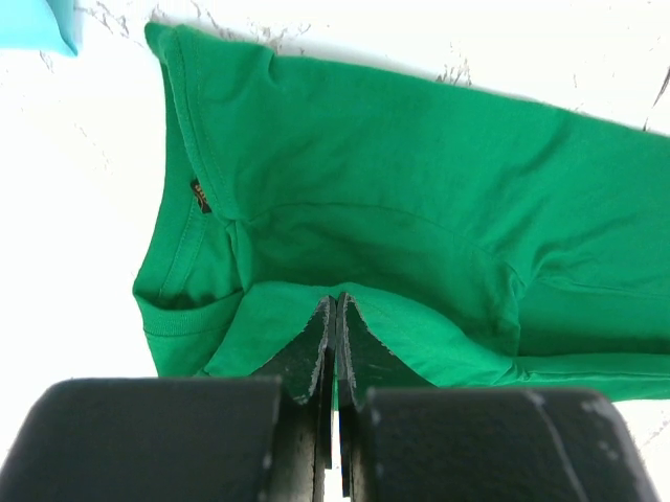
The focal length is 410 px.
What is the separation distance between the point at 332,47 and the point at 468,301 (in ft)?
0.60

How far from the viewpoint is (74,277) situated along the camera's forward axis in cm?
21.9

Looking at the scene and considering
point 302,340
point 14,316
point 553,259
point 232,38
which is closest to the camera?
point 302,340

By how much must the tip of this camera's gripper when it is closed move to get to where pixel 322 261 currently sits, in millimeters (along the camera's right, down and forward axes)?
(-9, -13, 96)

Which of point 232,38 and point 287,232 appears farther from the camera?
point 287,232

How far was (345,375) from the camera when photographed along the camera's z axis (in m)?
0.08

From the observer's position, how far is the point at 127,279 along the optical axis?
0.23m

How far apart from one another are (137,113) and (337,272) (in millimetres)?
136

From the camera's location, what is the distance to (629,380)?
34.2cm

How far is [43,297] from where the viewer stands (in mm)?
219

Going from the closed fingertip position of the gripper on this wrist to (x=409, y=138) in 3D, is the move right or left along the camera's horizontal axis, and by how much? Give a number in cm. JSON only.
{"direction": "right", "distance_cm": 4.0}

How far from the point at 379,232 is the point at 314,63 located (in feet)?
0.33

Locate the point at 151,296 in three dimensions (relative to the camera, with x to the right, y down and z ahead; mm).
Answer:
(-104, 24, 225)

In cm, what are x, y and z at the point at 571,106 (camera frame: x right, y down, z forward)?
(14.5, -9.3, 25.6)

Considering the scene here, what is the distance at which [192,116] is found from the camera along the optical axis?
178 mm

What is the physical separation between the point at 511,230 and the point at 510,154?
5.0 centimetres

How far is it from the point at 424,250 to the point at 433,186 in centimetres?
4.1

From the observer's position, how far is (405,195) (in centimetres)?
24.3

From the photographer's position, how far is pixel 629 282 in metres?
0.33

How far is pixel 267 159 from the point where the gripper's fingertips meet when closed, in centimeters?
9.5

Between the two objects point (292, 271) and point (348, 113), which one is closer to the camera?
point (348, 113)

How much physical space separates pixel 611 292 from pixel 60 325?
0.39m

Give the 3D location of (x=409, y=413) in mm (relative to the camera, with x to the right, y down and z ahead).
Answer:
(5, 13, 32)

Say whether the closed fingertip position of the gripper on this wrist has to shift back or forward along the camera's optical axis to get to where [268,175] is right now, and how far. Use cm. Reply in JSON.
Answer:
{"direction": "forward", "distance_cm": 6.4}

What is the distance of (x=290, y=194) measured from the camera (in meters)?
0.22

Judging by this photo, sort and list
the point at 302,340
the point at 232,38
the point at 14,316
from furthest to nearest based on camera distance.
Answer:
1. the point at 14,316
2. the point at 232,38
3. the point at 302,340

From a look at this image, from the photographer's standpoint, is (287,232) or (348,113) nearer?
(348,113)
